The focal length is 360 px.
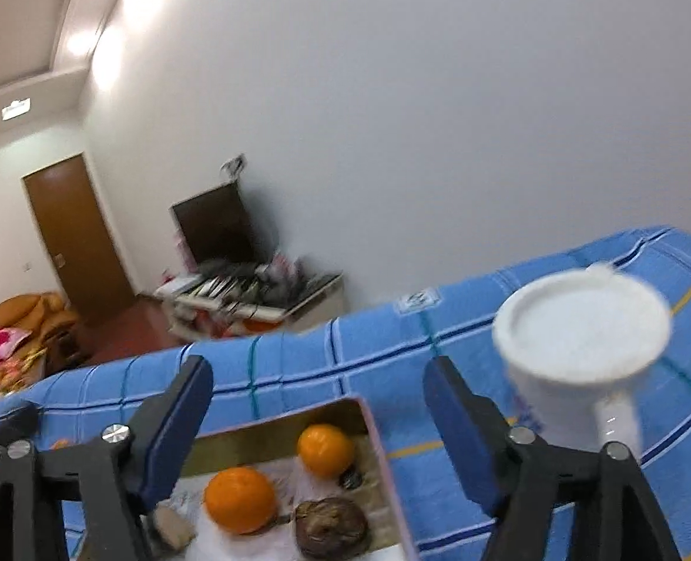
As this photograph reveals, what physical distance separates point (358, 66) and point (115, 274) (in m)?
4.054

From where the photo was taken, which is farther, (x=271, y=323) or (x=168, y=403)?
(x=271, y=323)

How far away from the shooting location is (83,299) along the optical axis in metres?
3.518

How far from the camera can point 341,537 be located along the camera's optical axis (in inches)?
5.97

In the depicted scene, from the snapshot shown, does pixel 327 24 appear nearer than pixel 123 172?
Yes

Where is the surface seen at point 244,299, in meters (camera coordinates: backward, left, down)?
(-1.618, 0.465, 0.092)

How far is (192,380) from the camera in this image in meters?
0.091

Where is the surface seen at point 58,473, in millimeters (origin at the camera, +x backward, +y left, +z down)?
(-50, 60, 43)

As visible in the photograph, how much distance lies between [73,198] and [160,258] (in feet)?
5.887

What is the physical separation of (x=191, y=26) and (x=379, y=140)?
1.323 metres

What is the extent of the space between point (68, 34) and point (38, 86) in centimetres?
87.0

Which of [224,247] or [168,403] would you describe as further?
[224,247]

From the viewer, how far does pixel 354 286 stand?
1608mm

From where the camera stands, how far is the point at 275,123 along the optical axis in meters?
1.460

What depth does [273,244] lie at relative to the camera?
5.982 ft

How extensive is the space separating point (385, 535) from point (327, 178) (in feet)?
4.543

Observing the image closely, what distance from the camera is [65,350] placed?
2.499 m

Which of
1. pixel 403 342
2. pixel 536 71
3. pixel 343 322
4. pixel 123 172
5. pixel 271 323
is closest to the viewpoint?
pixel 403 342

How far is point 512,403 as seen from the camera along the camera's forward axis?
0.229m

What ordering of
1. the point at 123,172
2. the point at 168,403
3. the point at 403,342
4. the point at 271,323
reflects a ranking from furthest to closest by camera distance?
the point at 123,172 → the point at 271,323 → the point at 403,342 → the point at 168,403

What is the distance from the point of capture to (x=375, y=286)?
1536mm

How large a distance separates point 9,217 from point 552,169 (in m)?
4.879

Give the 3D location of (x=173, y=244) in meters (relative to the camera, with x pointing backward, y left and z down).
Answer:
(-2.711, 1.403, -0.287)
